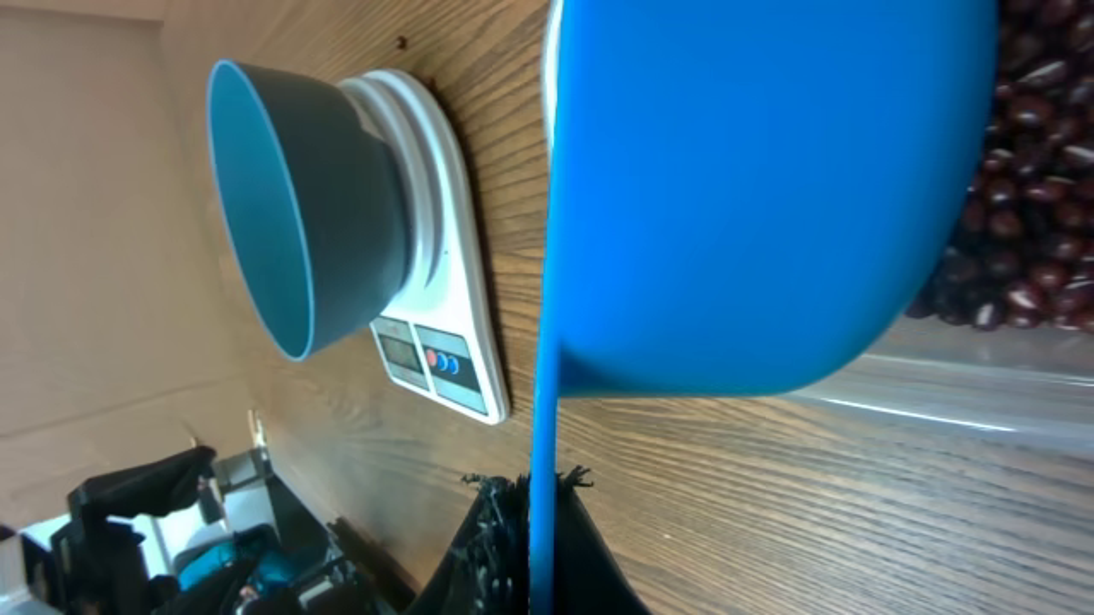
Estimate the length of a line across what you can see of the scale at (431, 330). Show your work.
Physical size ≈ 21.5 cm
Edge pixels: (387, 70), (447, 405)
Size in pixels = √((447 - 387)² + (405 - 70)²) = 340 px
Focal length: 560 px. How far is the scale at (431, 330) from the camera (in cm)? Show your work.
Depth = focal length × physical size / size in pixels = 560 × 21.5 / 340 = 35.4 cm
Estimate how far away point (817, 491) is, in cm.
20.1
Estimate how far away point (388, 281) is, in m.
0.303
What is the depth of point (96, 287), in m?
0.888
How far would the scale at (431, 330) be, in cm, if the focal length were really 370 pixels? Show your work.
Depth = focal length × physical size / size in pixels = 370 × 21.5 / 340 = 23.4 cm
